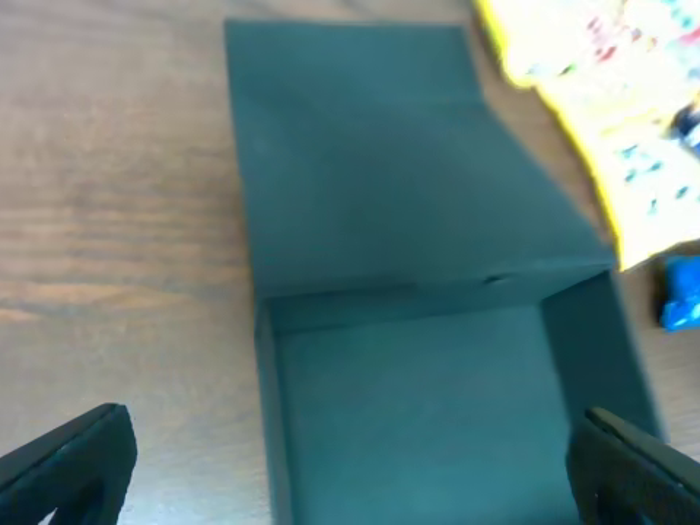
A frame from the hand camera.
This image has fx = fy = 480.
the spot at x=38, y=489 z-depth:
0.07 meters
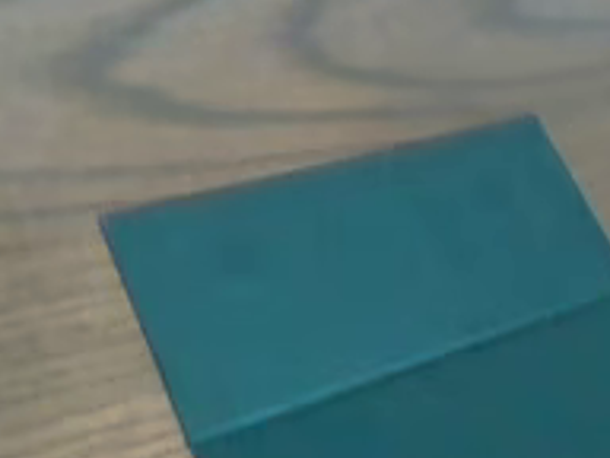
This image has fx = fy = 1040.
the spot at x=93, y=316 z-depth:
0.31 meters
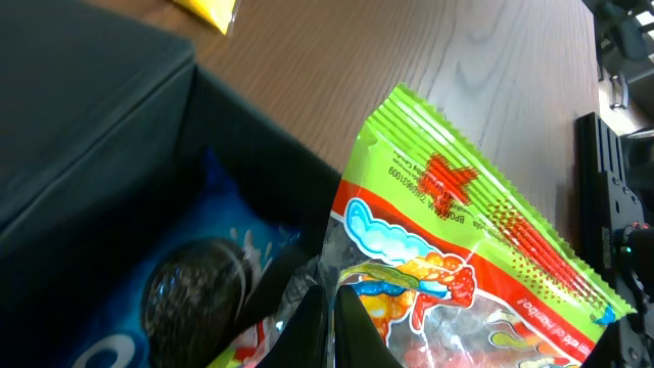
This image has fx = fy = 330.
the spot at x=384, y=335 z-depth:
0.09 meters
